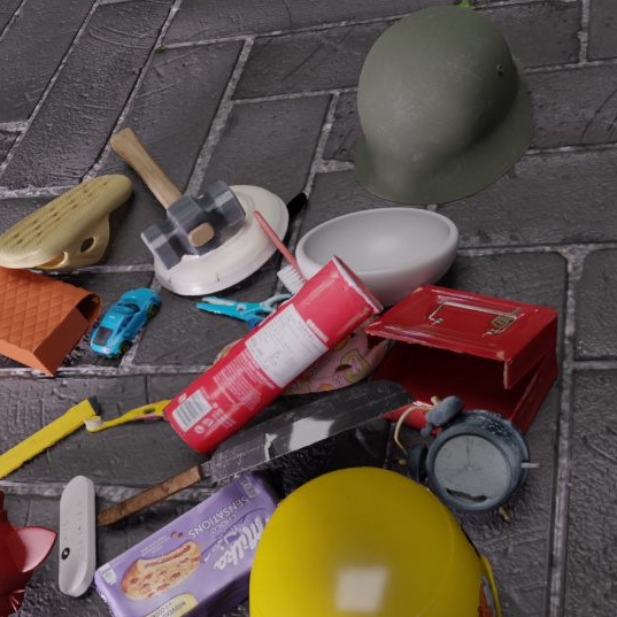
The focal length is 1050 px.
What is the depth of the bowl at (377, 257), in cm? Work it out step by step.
Edge pixels: (300, 272), (459, 240)
Real span parallel to the image plane ≈ 17.7 cm
Apparent span = √((459 - 300)² + (272 - 240)²) = 162 px
Depth = focal length × real span / apparent span = 1050 × 17.7 / 162 = 114.7 cm
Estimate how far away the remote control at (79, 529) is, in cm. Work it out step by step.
Edge pixels: (77, 476), (76, 597)
Real span parallel to the image plane ≈ 12.2 cm
Apparent span = √((77 - 76)² + (597 - 476)²) = 121 px
Depth = focal length × real span / apparent span = 1050 × 12.2 / 121 = 105.9 cm
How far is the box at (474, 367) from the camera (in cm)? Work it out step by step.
Edge pixels: (368, 324), (555, 379)
Real span parallel to the image plane ≈ 19.1 cm
Apparent span = √((555 - 368)² + (379 - 324)²) = 195 px
Depth = focal length × real span / apparent span = 1050 × 19.1 / 195 = 102.8 cm
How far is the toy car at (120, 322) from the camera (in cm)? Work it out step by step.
Edge pixels: (150, 289), (96, 353)
Real span parallel to the image plane ≈ 10.0 cm
Apparent span = √((150 - 96)² + (353 - 289)²) = 84 px
Depth = focal length × real span / apparent span = 1050 × 10.0 / 84 = 125.0 cm
